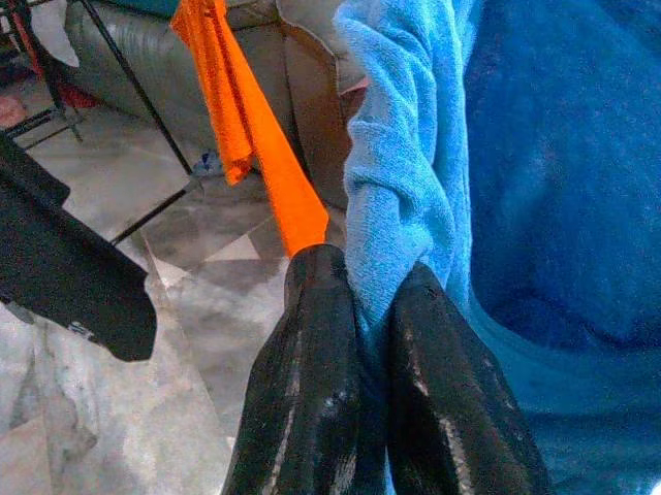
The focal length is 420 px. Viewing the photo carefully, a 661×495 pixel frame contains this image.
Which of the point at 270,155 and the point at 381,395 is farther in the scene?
the point at 270,155

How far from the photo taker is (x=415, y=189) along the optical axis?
8.1cm

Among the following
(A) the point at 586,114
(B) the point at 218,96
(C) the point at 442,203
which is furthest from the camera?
(B) the point at 218,96

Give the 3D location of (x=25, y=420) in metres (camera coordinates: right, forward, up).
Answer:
(-0.616, 0.843, -0.345)

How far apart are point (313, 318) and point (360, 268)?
13mm

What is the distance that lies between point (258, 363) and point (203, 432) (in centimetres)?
83.1

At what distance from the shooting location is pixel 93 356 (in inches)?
36.14

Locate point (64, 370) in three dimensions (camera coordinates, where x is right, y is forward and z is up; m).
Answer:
(-0.576, 0.902, -0.263)

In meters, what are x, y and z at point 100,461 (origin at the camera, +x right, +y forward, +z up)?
(-0.432, 0.782, -0.398)

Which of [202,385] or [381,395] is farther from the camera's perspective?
[202,385]

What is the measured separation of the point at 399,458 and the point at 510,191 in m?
0.168

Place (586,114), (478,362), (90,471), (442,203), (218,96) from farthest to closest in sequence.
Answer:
(90,471) > (218,96) > (586,114) > (442,203) > (478,362)

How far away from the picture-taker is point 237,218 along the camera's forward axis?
1154mm

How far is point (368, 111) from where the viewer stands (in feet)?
0.293

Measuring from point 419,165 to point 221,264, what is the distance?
101.3cm

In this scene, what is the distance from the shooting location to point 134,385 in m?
0.868

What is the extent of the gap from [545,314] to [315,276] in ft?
0.618

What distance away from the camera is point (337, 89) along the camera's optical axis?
78.7cm

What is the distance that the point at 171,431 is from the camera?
0.801 metres

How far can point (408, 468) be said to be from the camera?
2.49 inches

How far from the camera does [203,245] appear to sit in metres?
1.098

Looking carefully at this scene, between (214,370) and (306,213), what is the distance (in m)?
0.393

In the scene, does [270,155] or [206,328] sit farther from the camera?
[206,328]
